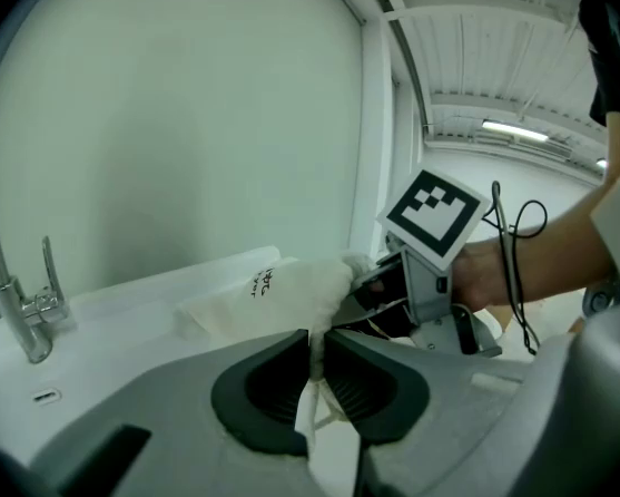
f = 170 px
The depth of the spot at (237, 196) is 46.3 centimetres.
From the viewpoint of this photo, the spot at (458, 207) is 9.2 centimetres away.
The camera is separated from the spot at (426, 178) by 11.0 centimetres.
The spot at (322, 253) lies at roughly 90.2 centimetres from the camera.
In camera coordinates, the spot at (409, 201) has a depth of 11.4 centimetres.
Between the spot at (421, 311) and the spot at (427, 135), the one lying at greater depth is the spot at (427, 135).
